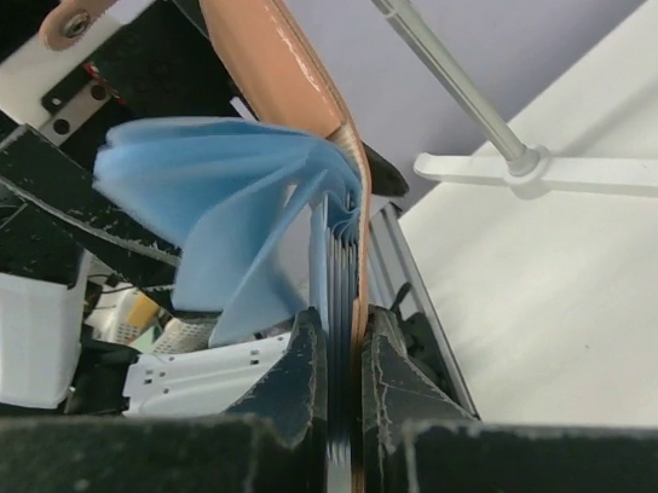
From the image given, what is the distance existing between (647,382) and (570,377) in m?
0.064

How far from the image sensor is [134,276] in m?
0.217

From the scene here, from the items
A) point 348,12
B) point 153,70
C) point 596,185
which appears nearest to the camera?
point 153,70

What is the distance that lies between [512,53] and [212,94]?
1.742ft

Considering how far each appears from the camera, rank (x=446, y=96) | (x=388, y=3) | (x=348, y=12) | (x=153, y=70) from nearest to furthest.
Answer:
(x=153, y=70) < (x=388, y=3) < (x=348, y=12) < (x=446, y=96)

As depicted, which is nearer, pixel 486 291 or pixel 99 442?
pixel 99 442

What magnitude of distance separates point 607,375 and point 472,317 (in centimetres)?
16.1

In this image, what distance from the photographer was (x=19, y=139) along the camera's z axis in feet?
0.604

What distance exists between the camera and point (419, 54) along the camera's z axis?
1.569 feet

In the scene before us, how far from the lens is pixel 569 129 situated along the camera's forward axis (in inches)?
22.93

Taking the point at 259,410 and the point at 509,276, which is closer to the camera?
the point at 259,410

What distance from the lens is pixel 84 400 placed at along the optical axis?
1.586ft

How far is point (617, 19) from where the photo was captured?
0.632 m

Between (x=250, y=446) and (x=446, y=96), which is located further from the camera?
(x=446, y=96)

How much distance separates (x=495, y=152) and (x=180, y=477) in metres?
0.666

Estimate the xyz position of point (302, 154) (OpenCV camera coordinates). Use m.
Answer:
(-0.006, -0.023, 0.130)

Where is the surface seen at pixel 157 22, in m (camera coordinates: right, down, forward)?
(-0.068, -0.090, 0.215)

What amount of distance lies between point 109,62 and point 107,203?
58mm

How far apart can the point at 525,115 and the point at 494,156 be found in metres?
0.067

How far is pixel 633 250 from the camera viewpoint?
1.502 ft

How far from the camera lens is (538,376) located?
47.0 cm

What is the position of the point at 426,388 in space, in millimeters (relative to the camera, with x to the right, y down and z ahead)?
(17, 25, 89)

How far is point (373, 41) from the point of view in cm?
62.2
